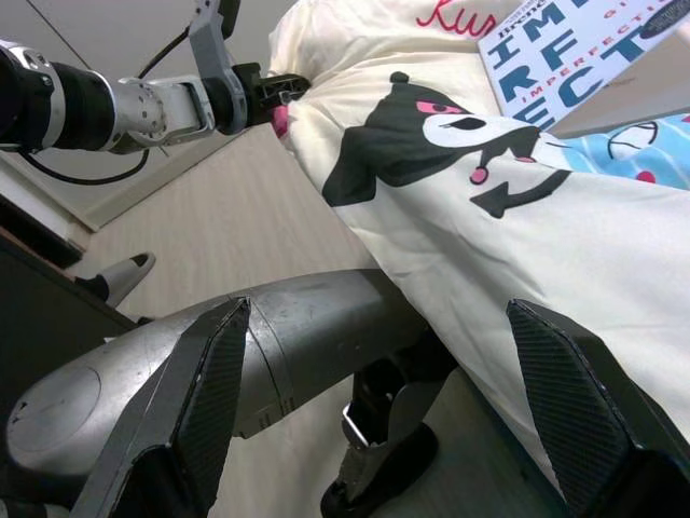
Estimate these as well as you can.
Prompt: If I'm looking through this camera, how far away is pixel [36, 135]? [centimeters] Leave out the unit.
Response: 29.8

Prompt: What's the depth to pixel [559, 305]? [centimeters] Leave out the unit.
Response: 16.1

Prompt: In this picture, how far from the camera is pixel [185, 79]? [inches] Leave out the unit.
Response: 15.6

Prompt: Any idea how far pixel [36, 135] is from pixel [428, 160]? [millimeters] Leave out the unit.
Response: 260

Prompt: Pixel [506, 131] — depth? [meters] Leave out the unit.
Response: 0.242

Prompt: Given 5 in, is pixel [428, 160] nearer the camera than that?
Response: no

